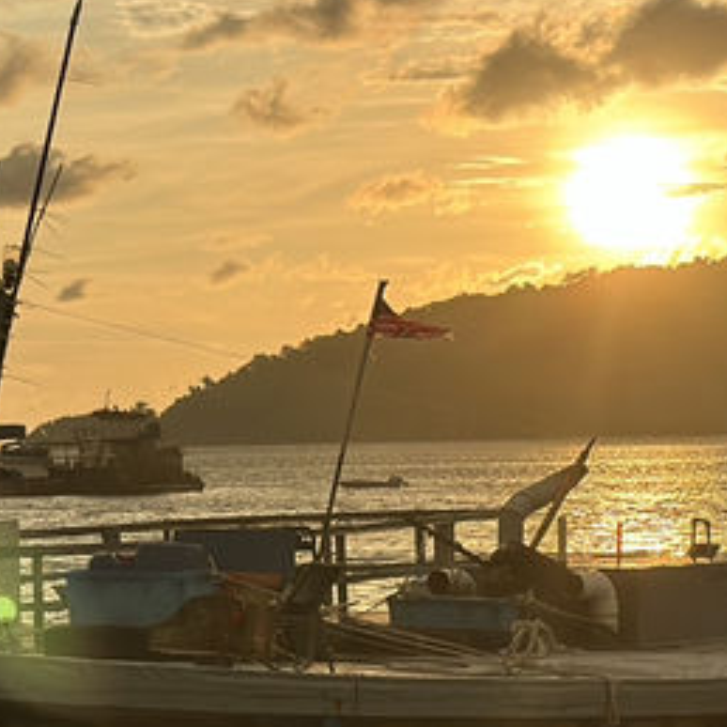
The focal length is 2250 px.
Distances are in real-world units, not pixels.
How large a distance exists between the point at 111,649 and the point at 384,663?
2.47 meters

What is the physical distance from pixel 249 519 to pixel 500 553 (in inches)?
119

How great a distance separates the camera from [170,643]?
13.8 m

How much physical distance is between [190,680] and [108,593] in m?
1.88

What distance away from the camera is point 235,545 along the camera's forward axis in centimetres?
1805

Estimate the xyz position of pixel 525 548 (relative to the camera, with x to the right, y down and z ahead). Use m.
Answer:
(1.30, 1.48, 18.03)

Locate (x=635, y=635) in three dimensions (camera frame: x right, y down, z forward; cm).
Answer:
(218, 218, 1810)

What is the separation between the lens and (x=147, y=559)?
14093mm

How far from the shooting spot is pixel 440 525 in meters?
19.1

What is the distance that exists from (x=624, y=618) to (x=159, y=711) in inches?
257

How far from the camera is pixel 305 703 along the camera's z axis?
12.7m

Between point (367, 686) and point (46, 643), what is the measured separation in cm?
240

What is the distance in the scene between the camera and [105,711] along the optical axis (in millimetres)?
12475

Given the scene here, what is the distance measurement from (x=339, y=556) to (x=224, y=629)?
4849 millimetres

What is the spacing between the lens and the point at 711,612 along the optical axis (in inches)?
733

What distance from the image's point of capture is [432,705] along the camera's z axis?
43.7 feet

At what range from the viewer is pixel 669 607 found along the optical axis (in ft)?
60.0

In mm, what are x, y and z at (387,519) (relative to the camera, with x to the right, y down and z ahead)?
(178, 1169, 16789)
